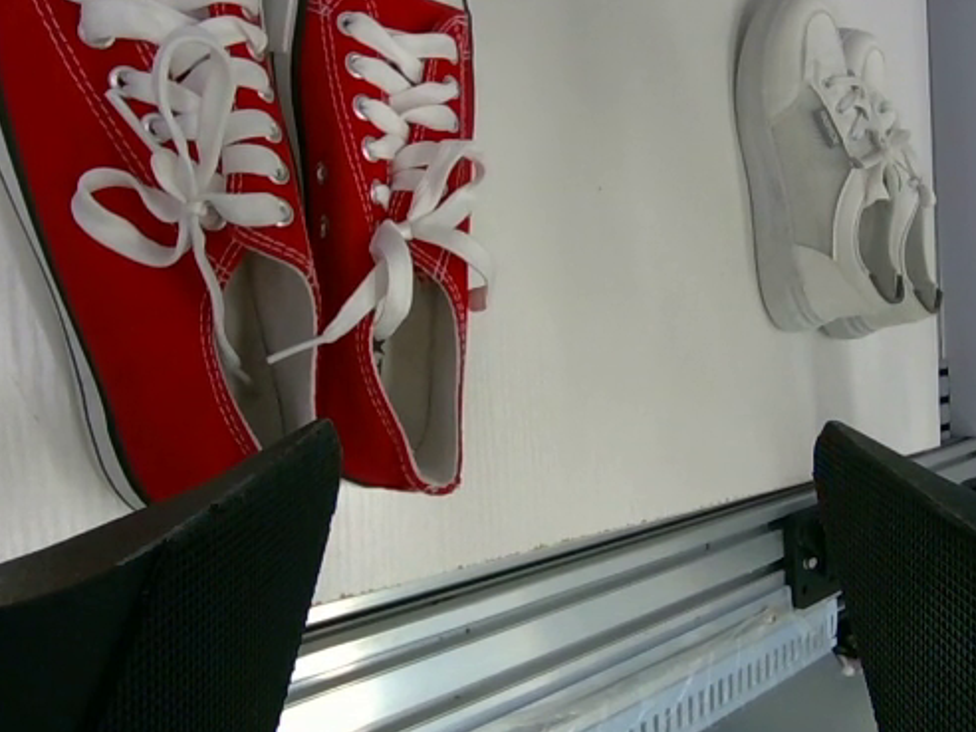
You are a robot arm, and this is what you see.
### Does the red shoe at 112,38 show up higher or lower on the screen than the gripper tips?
higher

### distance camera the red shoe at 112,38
232 mm

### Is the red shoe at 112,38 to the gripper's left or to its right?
left

